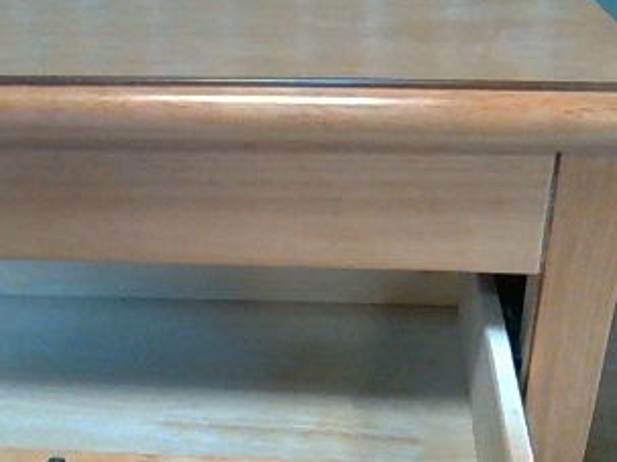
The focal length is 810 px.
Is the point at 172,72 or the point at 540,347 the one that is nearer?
the point at 172,72

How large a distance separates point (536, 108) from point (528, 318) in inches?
4.62

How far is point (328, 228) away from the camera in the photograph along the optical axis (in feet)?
1.245

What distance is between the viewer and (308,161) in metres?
0.362

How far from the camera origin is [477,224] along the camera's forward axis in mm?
373

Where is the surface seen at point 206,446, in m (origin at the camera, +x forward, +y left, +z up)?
(0.440, 0.056, -0.119)

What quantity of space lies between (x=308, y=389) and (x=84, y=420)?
0.428 feet

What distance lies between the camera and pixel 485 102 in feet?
1.118

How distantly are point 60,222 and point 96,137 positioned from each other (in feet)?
0.179

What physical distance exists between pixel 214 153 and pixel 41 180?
0.083m

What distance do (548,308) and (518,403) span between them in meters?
0.056

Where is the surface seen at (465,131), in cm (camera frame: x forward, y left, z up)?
(34.3, -6.6, 4.1)

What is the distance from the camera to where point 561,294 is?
0.385m

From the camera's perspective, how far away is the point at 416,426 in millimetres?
446

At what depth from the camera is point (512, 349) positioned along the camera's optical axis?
16.64 inches

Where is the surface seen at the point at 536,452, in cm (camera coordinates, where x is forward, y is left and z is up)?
(43.1, -12.5, -12.1)

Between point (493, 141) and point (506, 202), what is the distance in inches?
1.34

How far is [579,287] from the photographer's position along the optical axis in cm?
38.3

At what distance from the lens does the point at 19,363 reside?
20.06 inches
